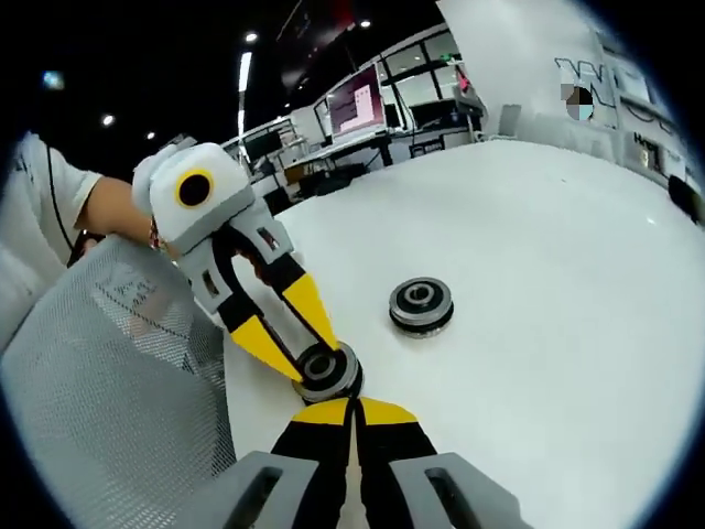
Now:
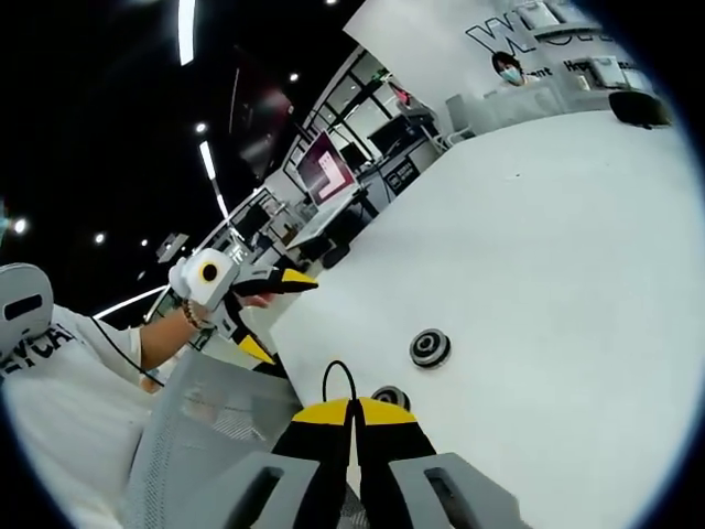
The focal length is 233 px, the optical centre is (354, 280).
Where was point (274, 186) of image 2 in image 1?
[299, 120]
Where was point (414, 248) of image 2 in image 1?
[427, 198]
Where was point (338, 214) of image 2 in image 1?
[354, 146]
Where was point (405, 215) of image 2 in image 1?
[425, 171]
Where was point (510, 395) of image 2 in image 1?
[526, 419]
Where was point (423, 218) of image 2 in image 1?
[445, 178]
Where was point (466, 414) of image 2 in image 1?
[451, 431]
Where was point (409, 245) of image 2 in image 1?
[421, 194]
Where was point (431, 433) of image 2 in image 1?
hidden
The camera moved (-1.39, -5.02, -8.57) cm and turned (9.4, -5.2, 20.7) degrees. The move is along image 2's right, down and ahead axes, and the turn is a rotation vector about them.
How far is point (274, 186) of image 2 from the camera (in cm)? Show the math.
In image 1: (299, 120)
Lens distortion: too large to triangulate
Estimated depth ~ 455.2 cm
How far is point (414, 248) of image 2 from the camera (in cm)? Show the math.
In image 1: (427, 198)
Lens distortion: too large to triangulate
Estimated depth ~ 43.4 cm
